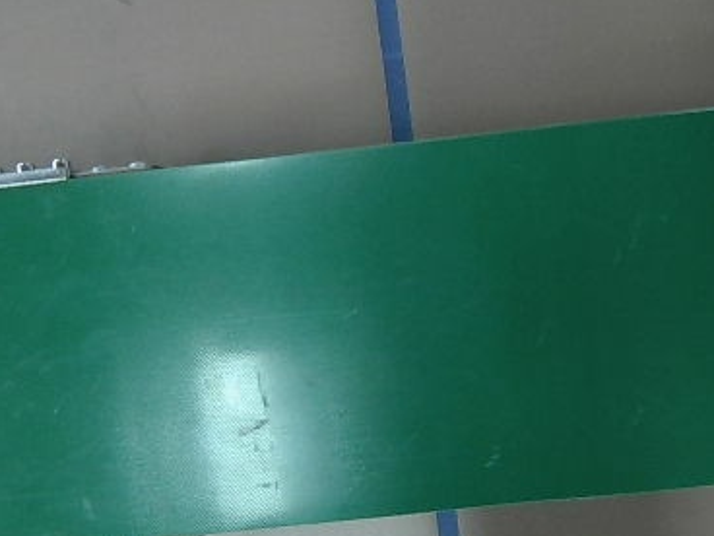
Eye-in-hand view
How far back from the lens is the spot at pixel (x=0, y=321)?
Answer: ~378 mm
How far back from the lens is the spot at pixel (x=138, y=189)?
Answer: ~371 mm
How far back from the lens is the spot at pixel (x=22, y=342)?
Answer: ~377 mm
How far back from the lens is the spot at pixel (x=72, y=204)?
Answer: ~374 mm
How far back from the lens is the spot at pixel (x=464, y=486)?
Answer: ~357 mm
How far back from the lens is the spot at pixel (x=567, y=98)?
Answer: ~417 mm
